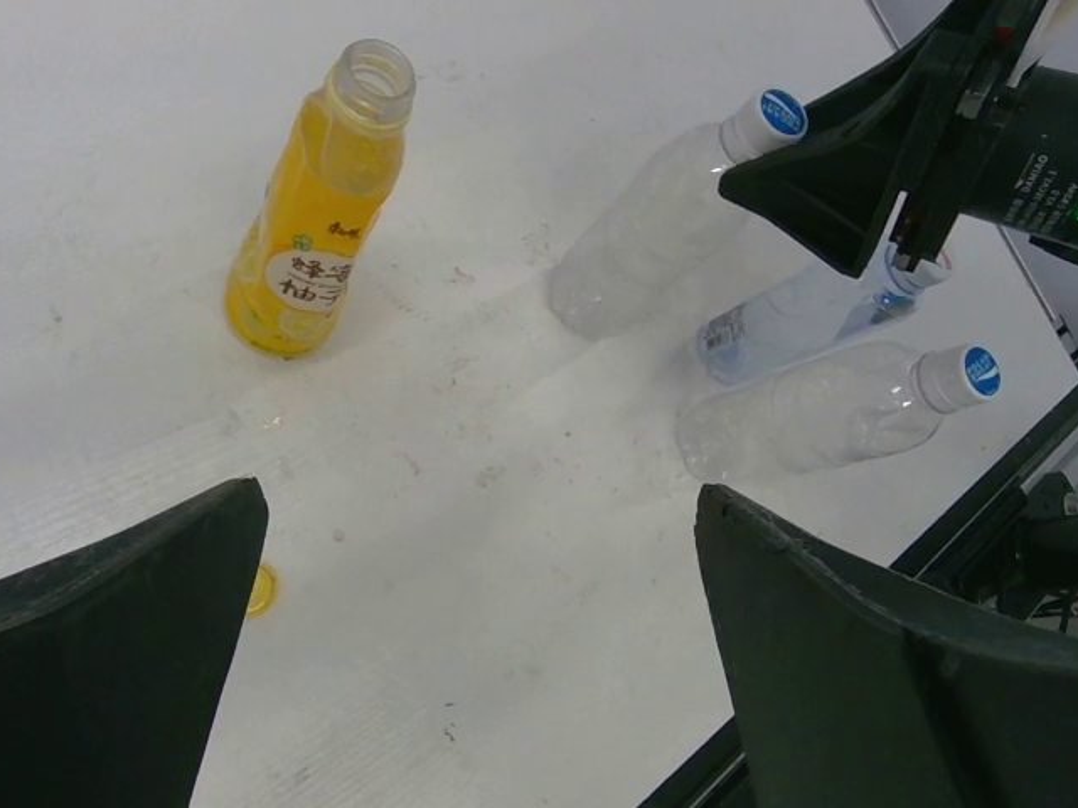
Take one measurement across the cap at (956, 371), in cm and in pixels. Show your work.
Actual size ≈ 2.8 cm
Opposite edges: (952, 349), (964, 407)
Size in the image = √((964 - 952)² + (407 - 349)²) = 59 px
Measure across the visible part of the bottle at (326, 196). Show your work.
Actual size ≈ 4.4 cm
Opposite edges: (273, 174), (374, 216)
Size in the image = √((374 - 273)² + (216 - 174)²) = 109 px
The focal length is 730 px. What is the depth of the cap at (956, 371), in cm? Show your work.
Distance from the camera = focal length × actual size / size in the image = 730 × 2.8 / 59 = 34.6 cm
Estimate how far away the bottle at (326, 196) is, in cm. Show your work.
Distance from the camera = focal length × actual size / size in the image = 730 × 4.4 / 109 = 29.5 cm
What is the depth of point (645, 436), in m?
0.520
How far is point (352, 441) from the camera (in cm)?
43.7
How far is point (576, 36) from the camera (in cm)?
58.5
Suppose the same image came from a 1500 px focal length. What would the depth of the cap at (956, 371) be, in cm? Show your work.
Distance from the camera = focal length × actual size / size in the image = 1500 × 2.8 / 59 = 71.2 cm
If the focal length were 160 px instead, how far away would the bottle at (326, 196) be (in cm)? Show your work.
Distance from the camera = focal length × actual size / size in the image = 160 × 4.4 / 109 = 6.5 cm
